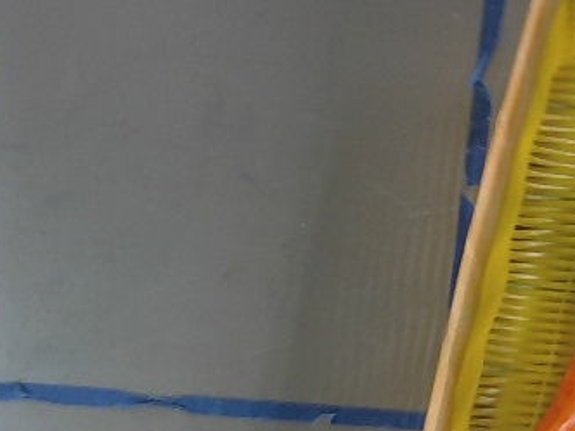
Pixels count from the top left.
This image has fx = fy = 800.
| lens-to-surface at [404, 255] distance (cm) | 39 |
| the surface at [277, 26] camera depth (cm) | 38 |
| the surface at [482, 135] depth from viewpoint (cm) | 38 |
| distance camera to the surface at [553, 385] (cm) | 39 |
| the surface at [28, 180] depth from viewpoint (cm) | 38 |
| the surface at [47, 400] camera range (cm) | 39 |
| the surface at [215, 201] range from camera (cm) | 38 |
